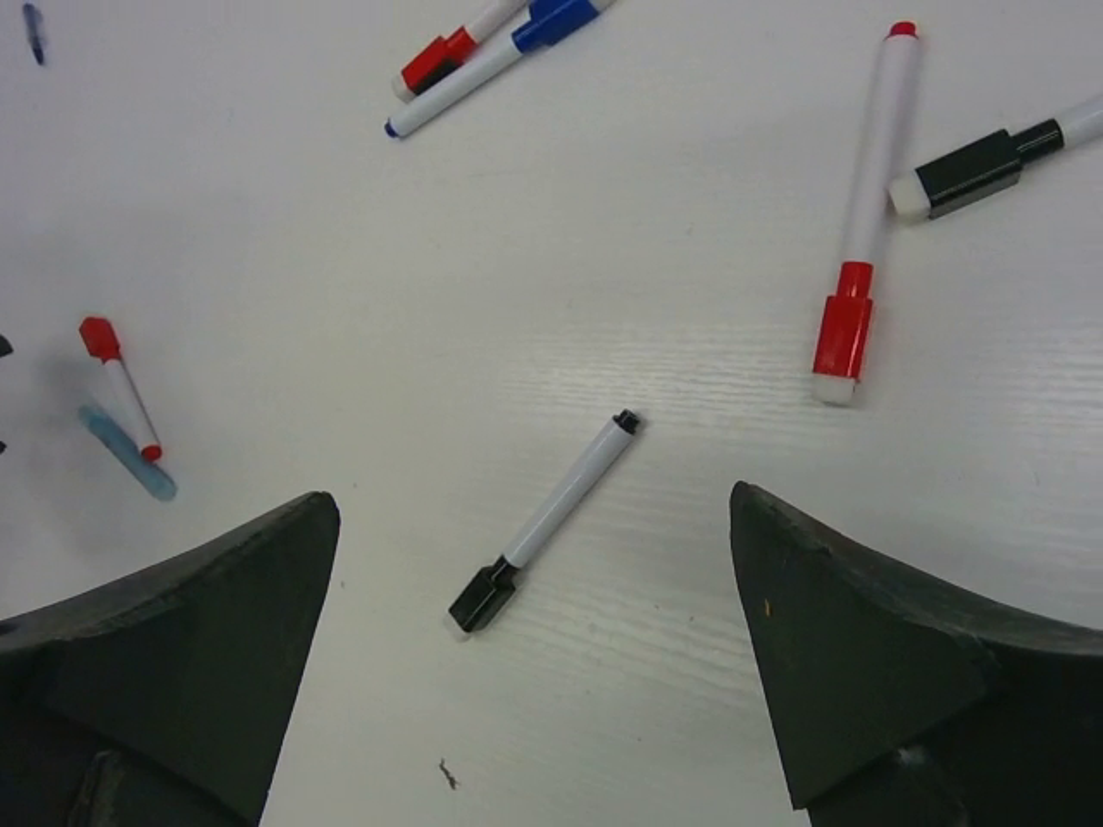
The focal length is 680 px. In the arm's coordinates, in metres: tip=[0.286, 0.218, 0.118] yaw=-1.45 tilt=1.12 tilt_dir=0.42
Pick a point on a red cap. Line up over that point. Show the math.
Red cap: at (97, 331)
Spot straight below the gripper: (684, 511)
Offset right in the picture ~ -0.355 m
Offset up in the picture ~ 0.114 m
Picture right, in the arm's axes = (cos(yaw), sin(yaw)) = (cos(-1.45), sin(-1.45)) = (0.121, -0.993)
Picture up, in the arm's axes = (-sin(yaw), cos(yaw)) = (0.993, 0.121)
Move = offset right * picture right + offset up * picture up = -0.355 * (0.121, -0.993) + 0.114 * (0.993, 0.121) = (0.070, 0.366) m
Goal = tip + move = (0.286, 0.218) + (0.070, 0.366) = (0.356, 0.584) m
Distance to move = sqrt(0.070**2 + 0.366**2) = 0.373 m
Lined up before the move (within 0.02 m)? 0.373 >= 0.02, so no
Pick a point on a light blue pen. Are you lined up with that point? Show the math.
Light blue pen: at (97, 421)
Spot straight below the gripper: (684, 511)
Offset right in the picture ~ -0.364 m
Offset up in the picture ~ 0.061 m
Picture right, in the arm's axes = (cos(yaw), sin(yaw)) = (cos(-1.45), sin(-1.45)) = (0.121, -0.993)
Picture up, in the arm's axes = (-sin(yaw), cos(yaw)) = (0.993, 0.121)
Move = offset right * picture right + offset up * picture up = -0.364 * (0.121, -0.993) + 0.061 * (0.993, 0.121) = (0.017, 0.369) m
Goal = tip + move = (0.286, 0.218) + (0.017, 0.369) = (0.303, 0.587) m
Distance to move = sqrt(0.017**2 + 0.369**2) = 0.369 m
Lined up (within 0.02 m)? 0.369 >= 0.02, so no
